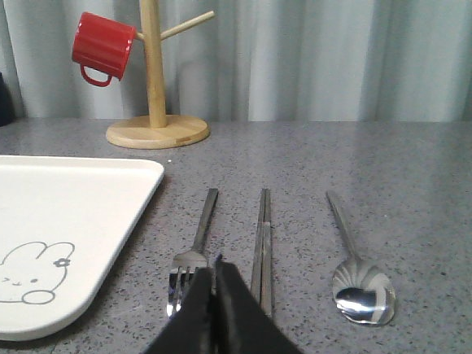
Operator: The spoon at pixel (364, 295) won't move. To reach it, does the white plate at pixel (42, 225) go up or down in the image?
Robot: Down.
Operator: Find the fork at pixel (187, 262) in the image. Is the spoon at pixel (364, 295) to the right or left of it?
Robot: Right.
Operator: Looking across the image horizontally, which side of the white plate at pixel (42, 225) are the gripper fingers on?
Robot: Right.
